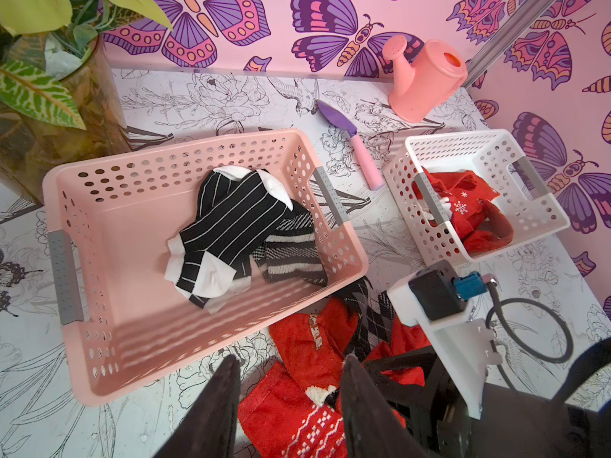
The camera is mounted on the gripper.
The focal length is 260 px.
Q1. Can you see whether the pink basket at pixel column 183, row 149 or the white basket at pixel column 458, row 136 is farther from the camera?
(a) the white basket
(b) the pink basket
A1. a

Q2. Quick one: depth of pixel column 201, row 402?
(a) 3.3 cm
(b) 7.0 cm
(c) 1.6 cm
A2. b

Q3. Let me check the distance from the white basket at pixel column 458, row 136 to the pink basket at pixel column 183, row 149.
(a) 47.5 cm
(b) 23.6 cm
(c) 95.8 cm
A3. a

